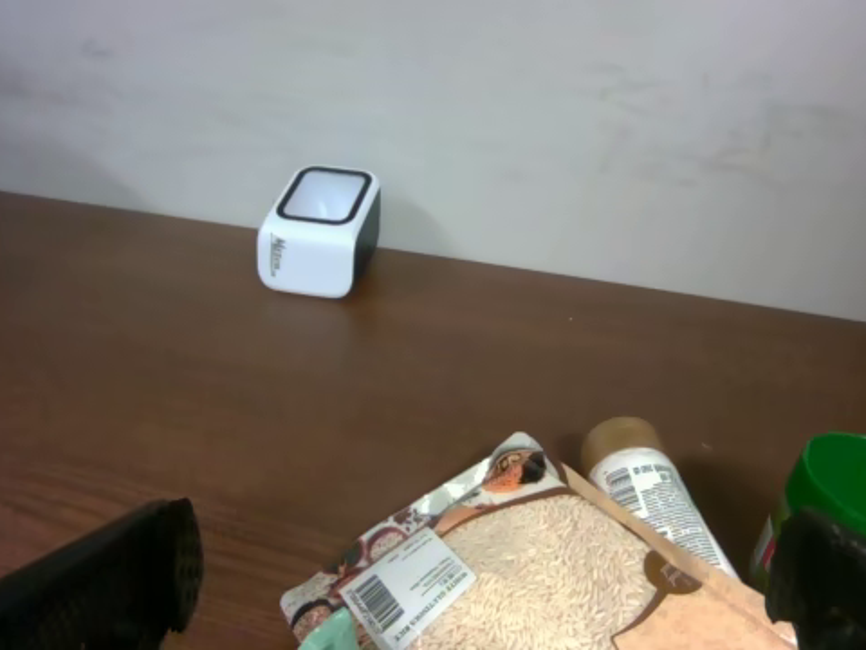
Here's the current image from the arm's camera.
Q: Measure the gap from the fingertips to the green-lidded jar. Round it. Don't use digits.
A: twenty-three centimetres
Q: From the jaws, how far left or right is the white barcode label near (415, 580)? Round it. Don't use digits.
A: left three centimetres
Q: tcp to the white barcode label near (415, 580) along the approach axis, how far
Round it. Don't use digits.
A: twelve centimetres
